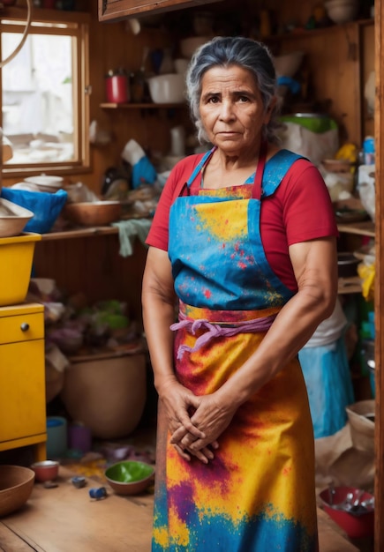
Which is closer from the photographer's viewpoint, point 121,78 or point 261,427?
point 261,427

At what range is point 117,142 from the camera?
548 centimetres

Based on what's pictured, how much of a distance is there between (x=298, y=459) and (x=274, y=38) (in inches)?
143

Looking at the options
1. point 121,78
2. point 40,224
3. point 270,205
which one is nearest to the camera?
point 270,205

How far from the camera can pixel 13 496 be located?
3312 mm

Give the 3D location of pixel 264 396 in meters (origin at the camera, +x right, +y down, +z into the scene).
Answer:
(0.18, 0.31, 2.18)

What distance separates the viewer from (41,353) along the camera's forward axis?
12.7 ft

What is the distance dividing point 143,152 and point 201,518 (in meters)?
3.51

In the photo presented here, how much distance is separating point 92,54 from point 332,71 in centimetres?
146

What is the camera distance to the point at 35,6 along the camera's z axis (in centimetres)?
495

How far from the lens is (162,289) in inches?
94.0

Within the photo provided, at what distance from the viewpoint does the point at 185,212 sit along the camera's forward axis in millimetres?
2242

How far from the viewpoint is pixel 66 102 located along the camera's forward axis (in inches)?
207

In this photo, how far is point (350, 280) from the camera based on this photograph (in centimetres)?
448

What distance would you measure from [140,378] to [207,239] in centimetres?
303

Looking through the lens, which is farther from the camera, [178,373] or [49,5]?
[49,5]

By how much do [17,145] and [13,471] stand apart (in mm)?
2184

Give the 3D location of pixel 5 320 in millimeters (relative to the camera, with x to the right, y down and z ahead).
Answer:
(-815, 195, 3754)

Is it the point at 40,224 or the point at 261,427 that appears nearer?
the point at 261,427

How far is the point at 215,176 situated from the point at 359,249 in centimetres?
234

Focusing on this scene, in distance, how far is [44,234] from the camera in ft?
15.1

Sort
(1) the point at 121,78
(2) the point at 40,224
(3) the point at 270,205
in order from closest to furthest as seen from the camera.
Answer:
(3) the point at 270,205, (2) the point at 40,224, (1) the point at 121,78

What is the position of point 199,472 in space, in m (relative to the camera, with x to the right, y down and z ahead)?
(0.02, 0.51, 2.22)
